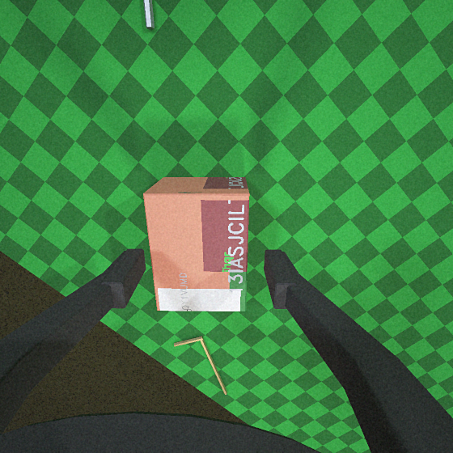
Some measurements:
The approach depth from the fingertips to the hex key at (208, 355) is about 55 millimeters.
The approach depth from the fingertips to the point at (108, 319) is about 60 millimeters.
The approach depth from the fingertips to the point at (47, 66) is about 61 millimeters.
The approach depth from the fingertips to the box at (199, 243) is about 12 millimeters.
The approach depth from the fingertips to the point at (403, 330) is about 54 millimeters.
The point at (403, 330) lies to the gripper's right.
